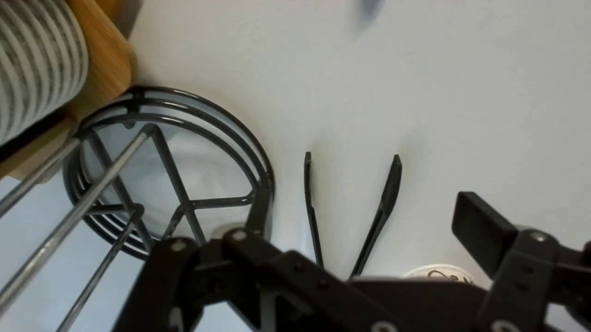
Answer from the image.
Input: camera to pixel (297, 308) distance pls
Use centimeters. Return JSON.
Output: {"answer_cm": 8.3}
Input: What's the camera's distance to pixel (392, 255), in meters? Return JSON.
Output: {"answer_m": 0.332}
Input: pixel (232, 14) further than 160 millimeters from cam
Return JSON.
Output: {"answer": true}
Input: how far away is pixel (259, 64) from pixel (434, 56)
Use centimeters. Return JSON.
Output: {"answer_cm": 11.9}
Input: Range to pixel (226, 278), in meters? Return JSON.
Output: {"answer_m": 0.115}
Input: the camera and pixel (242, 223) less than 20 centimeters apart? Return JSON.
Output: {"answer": false}
